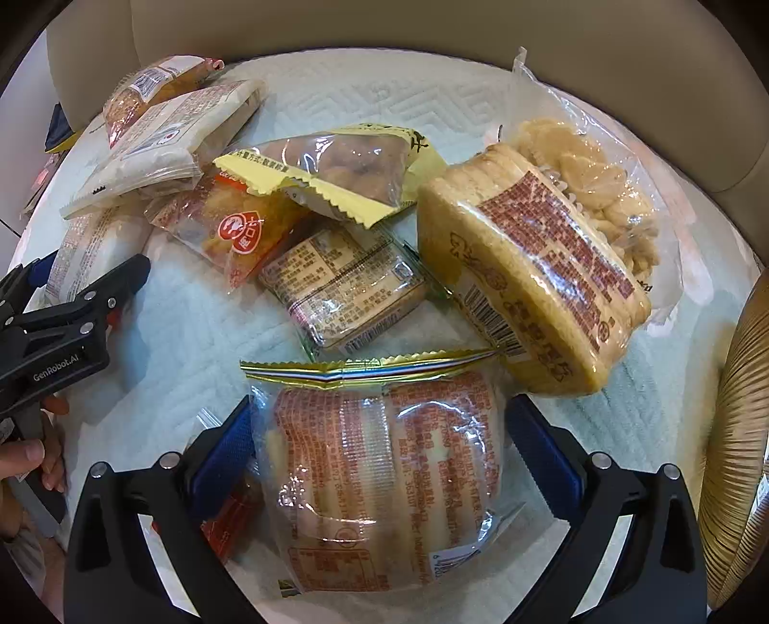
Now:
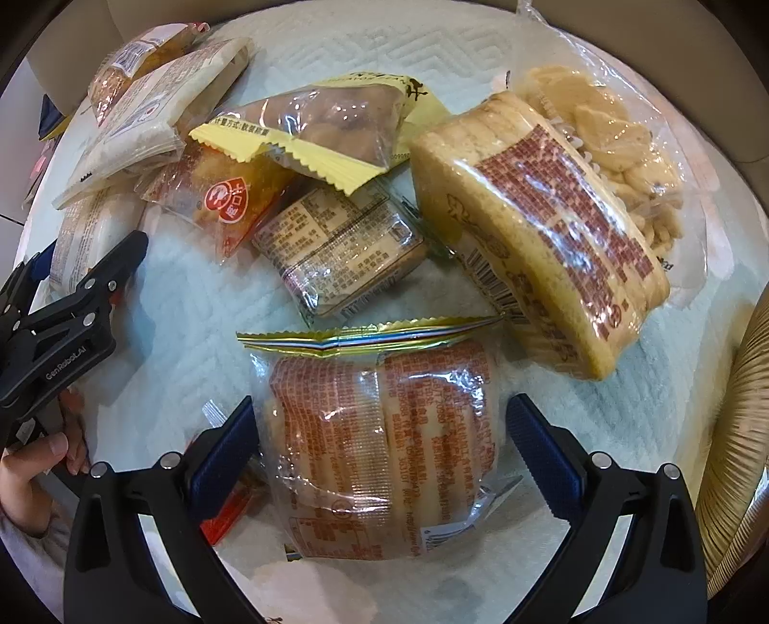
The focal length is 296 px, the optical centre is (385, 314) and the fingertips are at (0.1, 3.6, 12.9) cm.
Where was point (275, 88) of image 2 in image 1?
[284, 133]
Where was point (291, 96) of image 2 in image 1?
[309, 139]
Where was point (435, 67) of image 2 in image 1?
[432, 123]
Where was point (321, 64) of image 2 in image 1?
[328, 114]
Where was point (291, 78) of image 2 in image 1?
[300, 125]
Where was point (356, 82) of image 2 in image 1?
[367, 131]
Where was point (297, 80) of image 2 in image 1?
[305, 127]
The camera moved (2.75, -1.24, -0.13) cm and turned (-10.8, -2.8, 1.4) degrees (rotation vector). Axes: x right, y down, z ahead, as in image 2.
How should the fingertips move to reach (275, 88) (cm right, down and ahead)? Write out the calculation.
Same point in image 1: (284, 133)
Lens distortion: too large to triangulate
Depth by eye ≈ 17.2 cm
Right of the camera ≈ -8.8 cm
Down from the camera ≈ -18.0 cm
From the fingertips = (right, down, depth) - fingertips = (-8.8, -18.0, 17.2) - (0.1, 3.6, 12.9) = (-8.9, -21.6, 4.3) cm
Between the fingers? no
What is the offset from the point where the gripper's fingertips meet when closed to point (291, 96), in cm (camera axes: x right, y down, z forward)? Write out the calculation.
Same point in image 1: (309, 139)
Lens distortion: too large to triangulate
Depth by eye ≈ 11.1 cm
Right of the camera ≈ -4.6 cm
Down from the camera ≈ -10.7 cm
From the fingertips = (right, down, depth) - fingertips = (-4.6, -10.7, 11.1) - (0.1, 3.6, 12.9) = (-4.7, -14.3, -1.8) cm
Between the fingers? no
